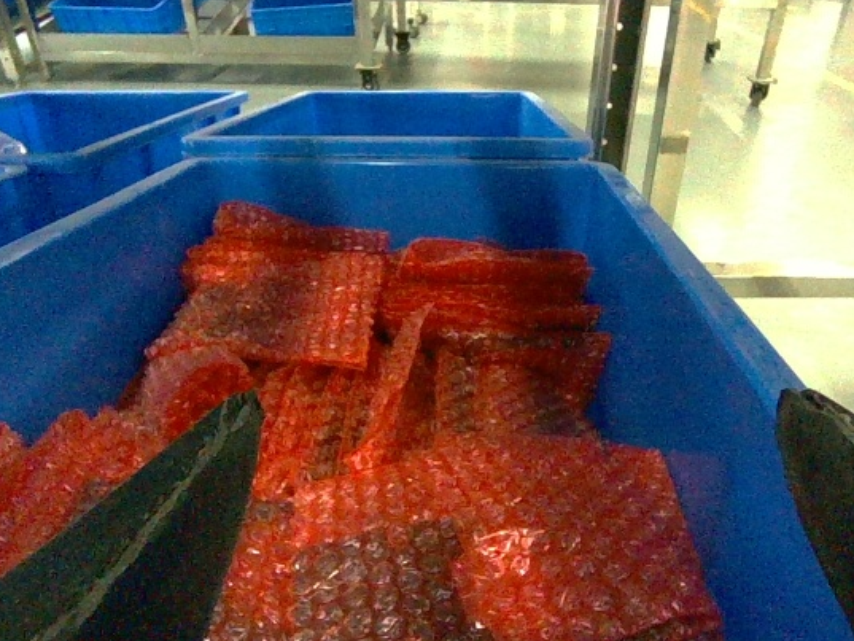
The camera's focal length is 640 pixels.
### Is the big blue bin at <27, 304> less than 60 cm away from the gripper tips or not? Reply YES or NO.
YES

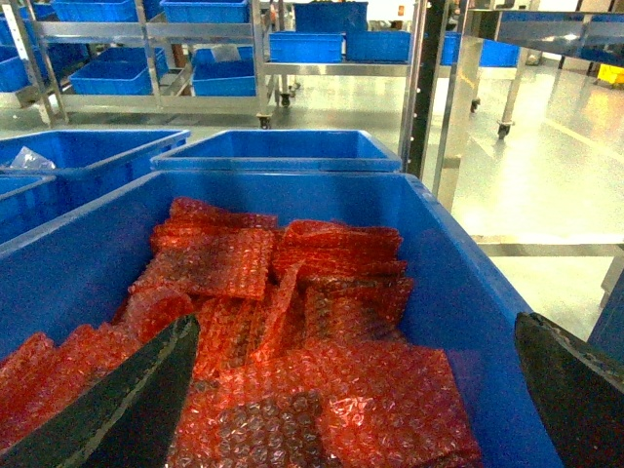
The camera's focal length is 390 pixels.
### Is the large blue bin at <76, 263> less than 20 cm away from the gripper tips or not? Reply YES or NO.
NO

